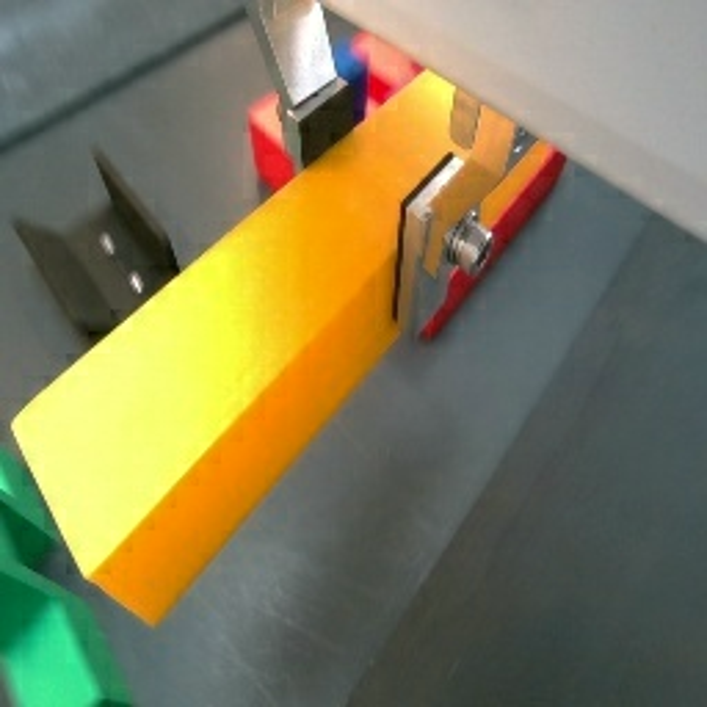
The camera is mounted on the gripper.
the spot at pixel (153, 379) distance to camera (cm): 10.5
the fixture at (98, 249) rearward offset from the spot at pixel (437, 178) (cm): 28.1
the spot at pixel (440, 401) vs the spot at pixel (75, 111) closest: spot at pixel (440, 401)
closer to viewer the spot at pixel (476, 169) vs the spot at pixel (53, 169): spot at pixel (476, 169)
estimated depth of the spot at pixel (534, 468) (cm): 28.9
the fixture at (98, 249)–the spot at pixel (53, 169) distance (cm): 12.3
